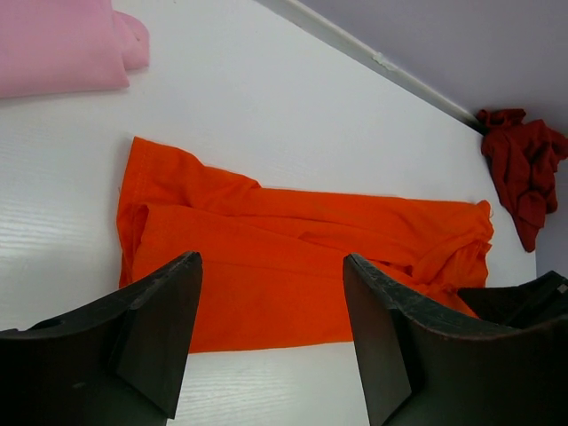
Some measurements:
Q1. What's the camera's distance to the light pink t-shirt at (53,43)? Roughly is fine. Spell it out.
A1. two hundred forty-four millimetres

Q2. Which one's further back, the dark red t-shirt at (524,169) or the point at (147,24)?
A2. the dark red t-shirt at (524,169)

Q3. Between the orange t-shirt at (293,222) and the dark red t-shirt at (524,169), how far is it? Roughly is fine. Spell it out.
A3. five hundred twenty-eight millimetres

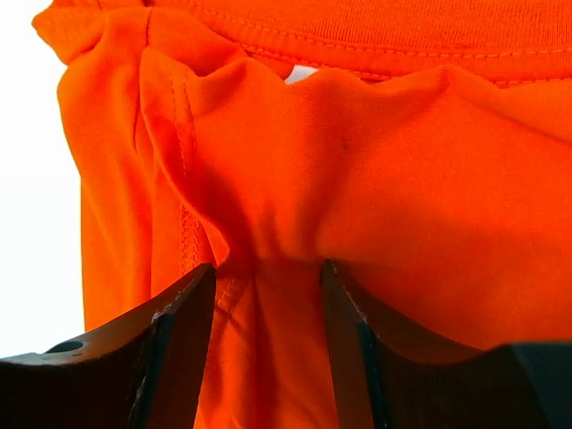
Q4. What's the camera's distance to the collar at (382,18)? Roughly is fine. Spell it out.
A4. one hundred twenty-five millimetres

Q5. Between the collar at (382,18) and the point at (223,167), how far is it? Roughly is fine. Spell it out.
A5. seventy-one millimetres

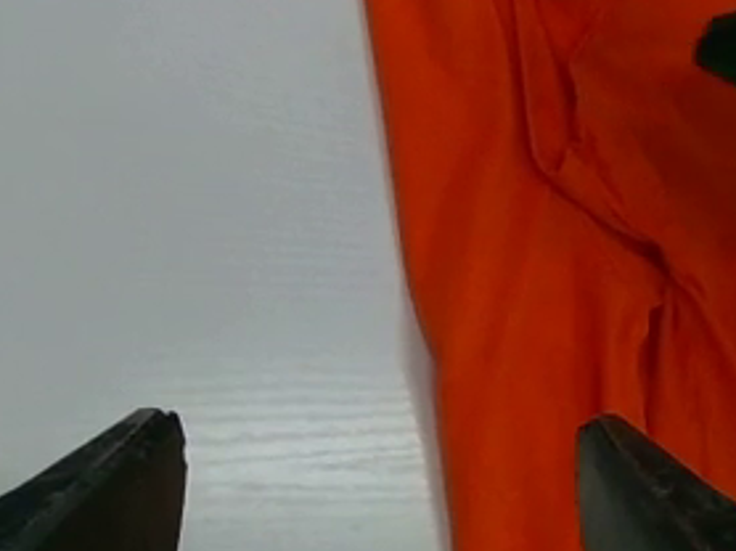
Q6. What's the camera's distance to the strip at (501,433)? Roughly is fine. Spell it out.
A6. three hundred seventy-five millimetres

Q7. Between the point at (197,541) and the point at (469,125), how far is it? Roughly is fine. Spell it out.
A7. one hundred eighty-six millimetres

